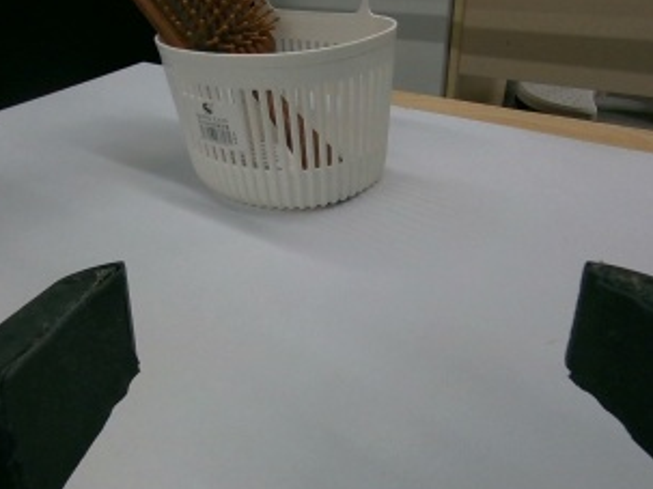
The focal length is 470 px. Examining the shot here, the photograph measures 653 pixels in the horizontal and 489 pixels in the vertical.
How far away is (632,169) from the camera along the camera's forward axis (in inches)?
13.16

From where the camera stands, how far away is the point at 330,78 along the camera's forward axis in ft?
0.851

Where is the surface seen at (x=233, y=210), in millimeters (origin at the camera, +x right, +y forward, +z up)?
(-63, 315, 23)

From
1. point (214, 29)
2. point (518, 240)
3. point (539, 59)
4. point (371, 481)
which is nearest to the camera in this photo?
point (371, 481)

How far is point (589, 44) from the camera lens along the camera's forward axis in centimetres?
123.7

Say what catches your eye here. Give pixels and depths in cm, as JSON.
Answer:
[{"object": "basket", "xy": [283, 110], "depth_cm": 26.6}, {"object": "hairbrush", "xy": [212, 18], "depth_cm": 30.0}]

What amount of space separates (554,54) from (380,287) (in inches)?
51.90

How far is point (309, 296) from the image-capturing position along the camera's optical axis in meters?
0.243

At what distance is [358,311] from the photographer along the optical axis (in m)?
0.233

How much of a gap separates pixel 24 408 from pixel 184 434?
13.5 centimetres

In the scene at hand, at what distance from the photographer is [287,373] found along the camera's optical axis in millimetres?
204

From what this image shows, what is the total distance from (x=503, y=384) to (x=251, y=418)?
10.4 centimetres

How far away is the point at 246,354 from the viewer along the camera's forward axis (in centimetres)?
21.3

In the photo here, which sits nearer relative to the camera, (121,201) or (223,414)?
(223,414)

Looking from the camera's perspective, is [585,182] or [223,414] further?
[585,182]

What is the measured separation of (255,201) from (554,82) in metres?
1.310

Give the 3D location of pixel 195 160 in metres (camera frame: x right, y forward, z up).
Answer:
(-0.093, 0.327, 0.059)

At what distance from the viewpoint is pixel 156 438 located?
0.593ft
